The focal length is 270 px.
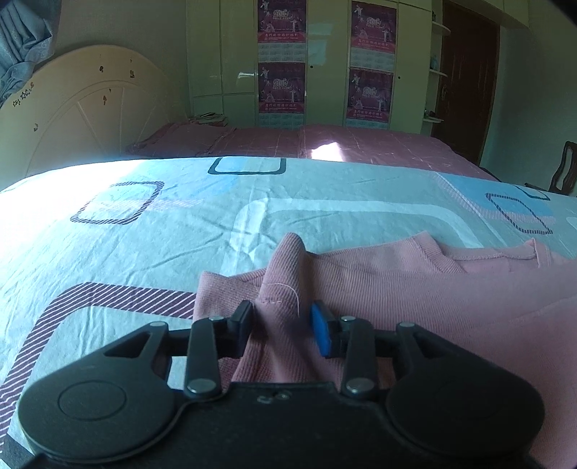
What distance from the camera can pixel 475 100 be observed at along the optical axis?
7.383ft

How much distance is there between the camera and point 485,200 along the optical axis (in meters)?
0.314

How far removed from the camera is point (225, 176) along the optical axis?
34.0cm

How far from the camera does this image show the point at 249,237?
0.236 m

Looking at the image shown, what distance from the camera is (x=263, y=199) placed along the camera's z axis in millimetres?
290

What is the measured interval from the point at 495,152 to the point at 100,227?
3.799 metres

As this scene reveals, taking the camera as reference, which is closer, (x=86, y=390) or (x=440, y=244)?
(x=86, y=390)

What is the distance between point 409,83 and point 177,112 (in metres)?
1.986

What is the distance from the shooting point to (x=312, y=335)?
0.140 meters

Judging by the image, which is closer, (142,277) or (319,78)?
(142,277)

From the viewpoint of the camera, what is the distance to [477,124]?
2.428 m

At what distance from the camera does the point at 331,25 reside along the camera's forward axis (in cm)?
162.6

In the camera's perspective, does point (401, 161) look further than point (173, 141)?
No

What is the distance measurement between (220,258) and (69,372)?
6.48 inches

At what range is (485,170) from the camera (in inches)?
105.58

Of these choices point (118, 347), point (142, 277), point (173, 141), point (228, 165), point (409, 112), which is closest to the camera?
point (118, 347)

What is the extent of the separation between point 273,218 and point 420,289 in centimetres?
14.9

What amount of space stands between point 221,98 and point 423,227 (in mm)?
2304

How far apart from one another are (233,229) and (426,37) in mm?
2613

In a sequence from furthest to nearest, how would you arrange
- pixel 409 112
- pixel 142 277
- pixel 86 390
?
pixel 409 112
pixel 142 277
pixel 86 390

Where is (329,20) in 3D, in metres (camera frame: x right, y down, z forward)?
(0.374, -1.836, 1.601)

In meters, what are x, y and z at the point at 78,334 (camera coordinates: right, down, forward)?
(-0.146, 0.063, 0.142)

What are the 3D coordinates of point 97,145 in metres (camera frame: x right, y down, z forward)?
(-0.850, -0.455, 0.954)
